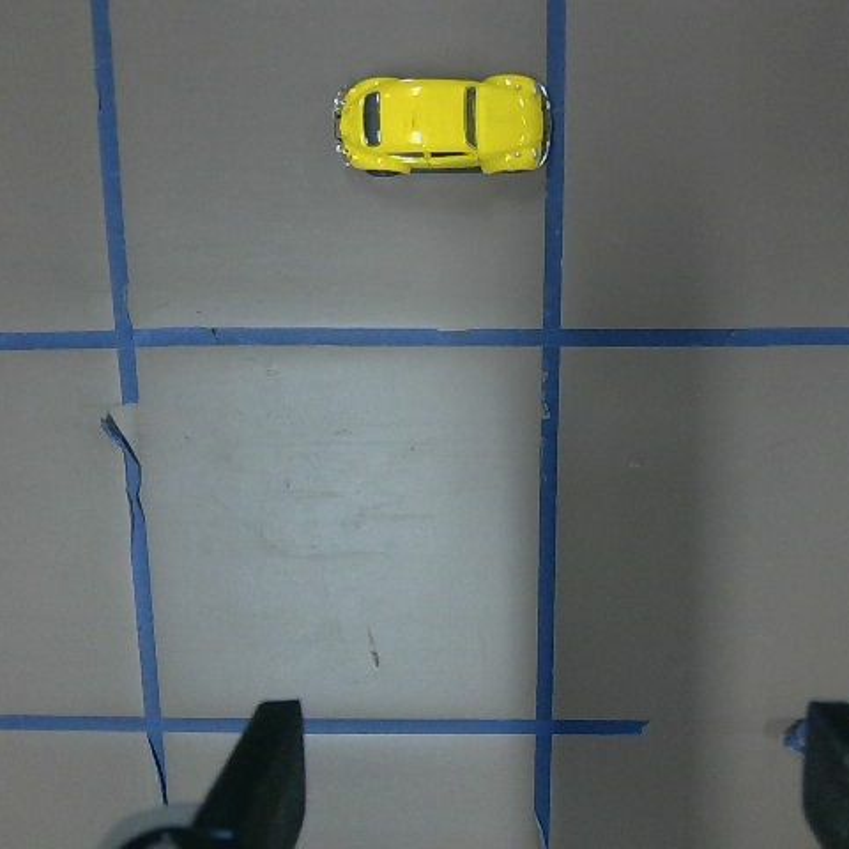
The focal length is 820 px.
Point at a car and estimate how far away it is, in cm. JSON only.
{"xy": [395, 124], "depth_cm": 41.8}
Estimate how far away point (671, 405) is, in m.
0.469
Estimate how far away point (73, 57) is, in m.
0.436
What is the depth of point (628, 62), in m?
0.436
